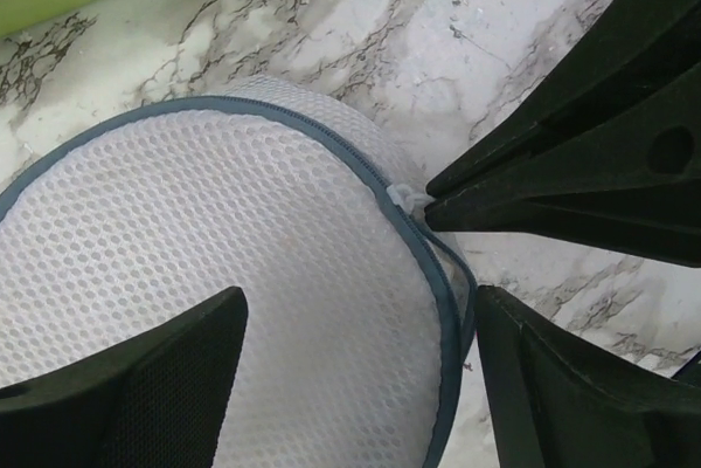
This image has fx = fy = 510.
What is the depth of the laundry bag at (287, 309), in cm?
16.0
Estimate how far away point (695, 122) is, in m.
0.08
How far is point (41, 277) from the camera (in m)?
0.16
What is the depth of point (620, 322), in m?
0.31
